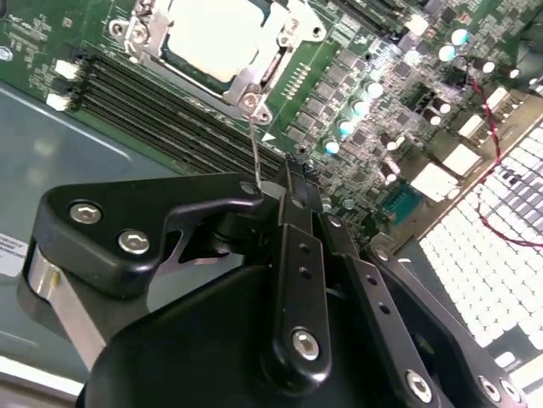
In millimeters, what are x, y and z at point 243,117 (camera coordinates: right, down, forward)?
(-16, -52, 206)

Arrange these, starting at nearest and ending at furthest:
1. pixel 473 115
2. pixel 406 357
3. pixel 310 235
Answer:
pixel 406 357 → pixel 310 235 → pixel 473 115

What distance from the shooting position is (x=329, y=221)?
122 millimetres

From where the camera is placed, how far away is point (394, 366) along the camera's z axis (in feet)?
0.215

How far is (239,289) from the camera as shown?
0.256 feet

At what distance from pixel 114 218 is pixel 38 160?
0.586ft

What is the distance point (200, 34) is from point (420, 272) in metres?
0.179

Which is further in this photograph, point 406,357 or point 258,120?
point 258,120

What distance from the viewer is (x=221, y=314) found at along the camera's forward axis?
0.069 m

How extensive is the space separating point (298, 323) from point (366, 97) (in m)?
0.165

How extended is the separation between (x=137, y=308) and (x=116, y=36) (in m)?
0.171

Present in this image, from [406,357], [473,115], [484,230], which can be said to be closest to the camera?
[406,357]

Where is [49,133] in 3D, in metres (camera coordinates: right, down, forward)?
(-0.133, -0.042, 0.202)

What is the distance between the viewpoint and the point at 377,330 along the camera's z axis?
2.90 inches

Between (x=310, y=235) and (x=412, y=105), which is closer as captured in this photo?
(x=310, y=235)

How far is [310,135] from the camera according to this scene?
21.1cm

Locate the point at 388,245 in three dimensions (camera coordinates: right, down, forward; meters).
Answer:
(0.078, 0.028, 0.222)

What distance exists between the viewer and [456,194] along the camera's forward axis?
0.197m

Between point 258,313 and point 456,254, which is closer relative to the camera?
point 258,313

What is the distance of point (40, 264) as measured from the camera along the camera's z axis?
0.239 ft

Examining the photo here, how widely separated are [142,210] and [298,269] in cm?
4.0

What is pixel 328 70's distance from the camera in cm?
18.7

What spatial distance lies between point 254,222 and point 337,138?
12.2 centimetres
